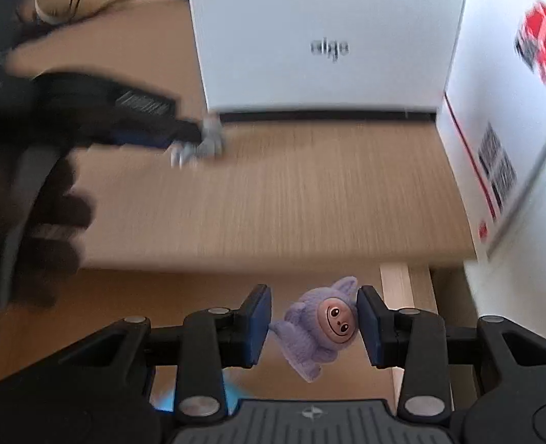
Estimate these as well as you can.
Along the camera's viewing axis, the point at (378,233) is 9.9 in out.
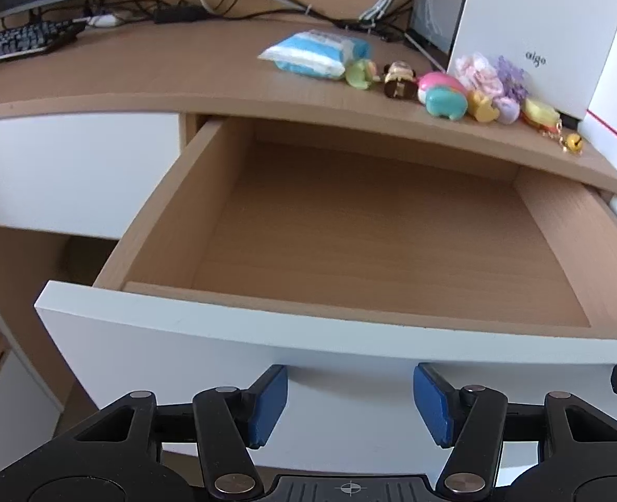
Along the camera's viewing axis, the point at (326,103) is 13.0 in out.
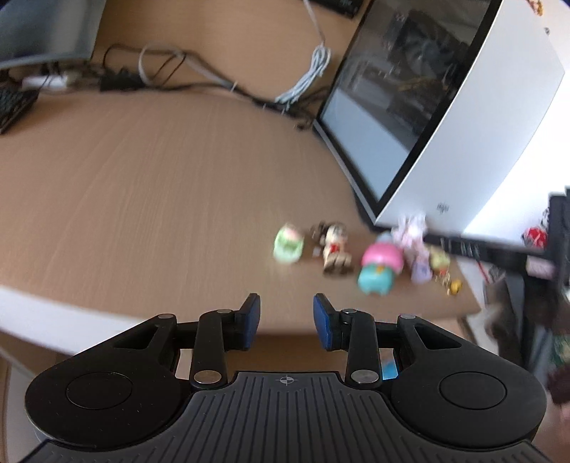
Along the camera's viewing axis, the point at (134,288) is 7.7 in out.
